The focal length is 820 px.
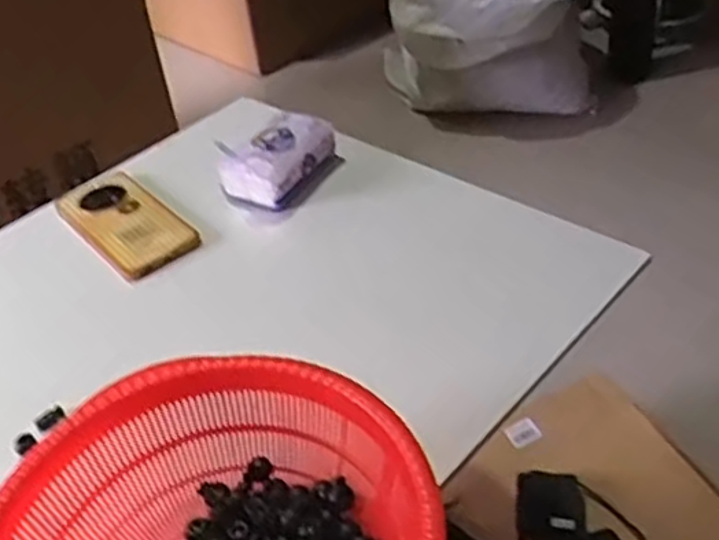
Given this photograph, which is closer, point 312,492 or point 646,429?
point 312,492

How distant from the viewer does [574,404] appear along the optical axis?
102.1 cm

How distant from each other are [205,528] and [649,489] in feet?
2.142

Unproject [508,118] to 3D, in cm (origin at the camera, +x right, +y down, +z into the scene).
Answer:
(32.8, -33.3, 178.4)

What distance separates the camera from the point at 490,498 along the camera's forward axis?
99.9cm

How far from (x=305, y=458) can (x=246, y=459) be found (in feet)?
0.127

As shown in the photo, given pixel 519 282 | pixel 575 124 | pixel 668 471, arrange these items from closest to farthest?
pixel 519 282
pixel 668 471
pixel 575 124

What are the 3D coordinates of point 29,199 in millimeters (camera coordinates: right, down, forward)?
(-540, -115, 1324)

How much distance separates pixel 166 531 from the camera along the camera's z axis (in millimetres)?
505

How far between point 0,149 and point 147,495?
941 millimetres

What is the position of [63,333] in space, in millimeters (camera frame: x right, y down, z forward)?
(-242, 51, 672)

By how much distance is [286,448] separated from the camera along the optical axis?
0.514m

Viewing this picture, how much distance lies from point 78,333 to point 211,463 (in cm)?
21.9

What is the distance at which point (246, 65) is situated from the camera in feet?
7.080

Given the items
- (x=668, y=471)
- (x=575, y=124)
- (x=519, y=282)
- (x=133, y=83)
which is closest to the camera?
(x=519, y=282)

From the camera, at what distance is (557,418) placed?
3.355 feet

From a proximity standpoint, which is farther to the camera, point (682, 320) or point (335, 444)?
point (682, 320)

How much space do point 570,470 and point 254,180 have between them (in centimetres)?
54.1

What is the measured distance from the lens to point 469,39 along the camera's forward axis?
162.5 cm

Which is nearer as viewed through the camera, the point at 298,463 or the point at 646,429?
the point at 298,463

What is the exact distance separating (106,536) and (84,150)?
0.989m

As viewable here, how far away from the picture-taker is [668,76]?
1.957m

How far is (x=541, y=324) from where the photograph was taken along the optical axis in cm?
73.4
